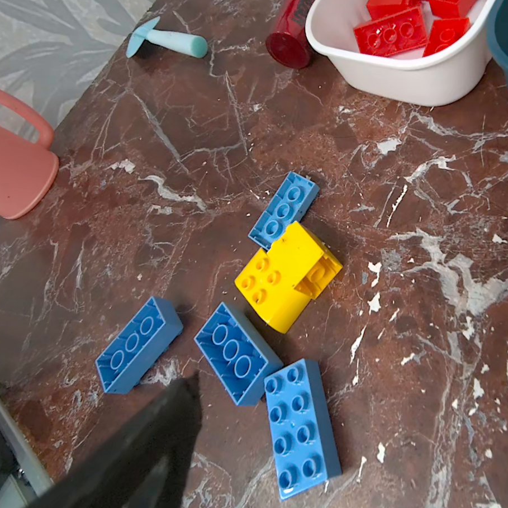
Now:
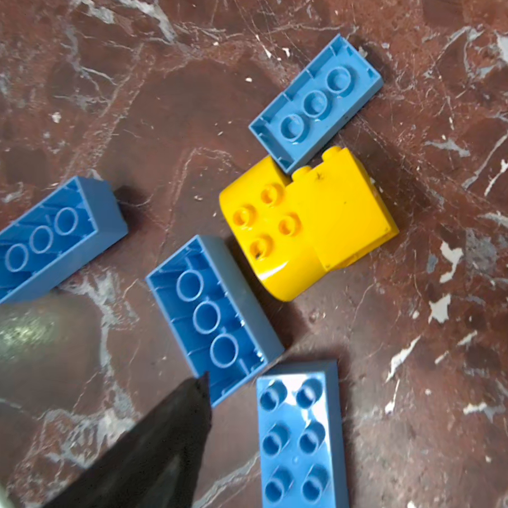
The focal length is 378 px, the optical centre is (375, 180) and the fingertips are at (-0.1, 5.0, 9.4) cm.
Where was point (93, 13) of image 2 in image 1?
[160, 212]
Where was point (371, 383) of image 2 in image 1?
[341, 368]
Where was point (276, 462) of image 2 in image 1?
[281, 427]
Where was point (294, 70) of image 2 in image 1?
[271, 199]
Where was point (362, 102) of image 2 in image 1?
[309, 201]
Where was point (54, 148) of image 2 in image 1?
[138, 296]
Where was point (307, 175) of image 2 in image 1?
[277, 242]
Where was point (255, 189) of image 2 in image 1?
[253, 265]
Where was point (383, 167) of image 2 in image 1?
[328, 233]
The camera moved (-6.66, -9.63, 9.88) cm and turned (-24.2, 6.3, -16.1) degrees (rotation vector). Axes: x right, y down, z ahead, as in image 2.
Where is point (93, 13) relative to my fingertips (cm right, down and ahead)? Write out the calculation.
Same point in image 1: (160, 212)
Lens distortion: small, but non-square pixels can throw off triangulation
Depth by eye ≈ 23.5 cm
Right of the camera ≈ -17.6 cm
Down from the camera ≈ -9.7 cm
Offset = (right, down, depth) - fingertips = (-17.6, -9.7, 23.5) - (-0.1, 5.0, 9.4) = (-17.5, -14.7, 14.1) cm
Between the fingers? no
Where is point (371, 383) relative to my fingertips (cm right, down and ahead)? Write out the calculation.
Same point in image 1: (341, 368)
Lens distortion: small
Without the rotation = (341, 368) rotated by (24.2, -6.3, 16.1) degrees = (278, 178)
Shift in y = 178 - 383 = -205 px
Pixels from centre = 178 - 180 = -2 px
Depth = (focal length · move down - pixels from centre · move ahead) / shift = (378 · (-9.63) - (-2) · 9.88) / (-205) = (-3640.14 - (-19.76)) / (-205) = -3620.38 / (-205) = 17.7 cm
Right of the camera ≈ -0.2 cm
Down from the camera ≈ 8.9 cm
Offset = (right, down, depth) - fingertips = (-0.2, 8.9, 17.7) - (-0.1, 5.0, 9.4) = (-0.1, 3.9, 8.3) cm
Between the fingers? no
